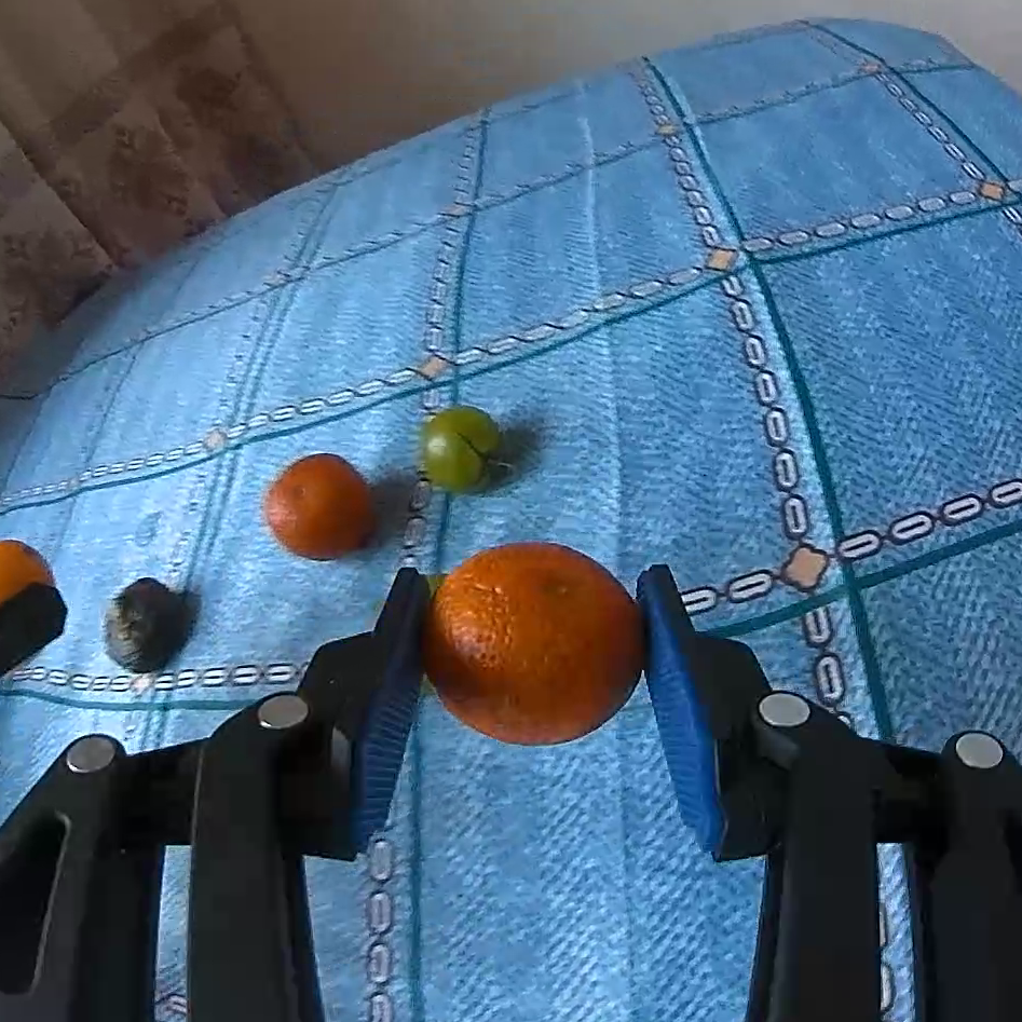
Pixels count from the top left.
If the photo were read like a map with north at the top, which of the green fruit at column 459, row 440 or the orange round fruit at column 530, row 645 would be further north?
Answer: the green fruit
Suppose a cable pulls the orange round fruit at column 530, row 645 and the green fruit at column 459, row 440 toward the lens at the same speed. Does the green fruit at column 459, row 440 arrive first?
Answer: no
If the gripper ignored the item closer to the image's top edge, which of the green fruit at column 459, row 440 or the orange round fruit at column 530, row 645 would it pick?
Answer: the orange round fruit
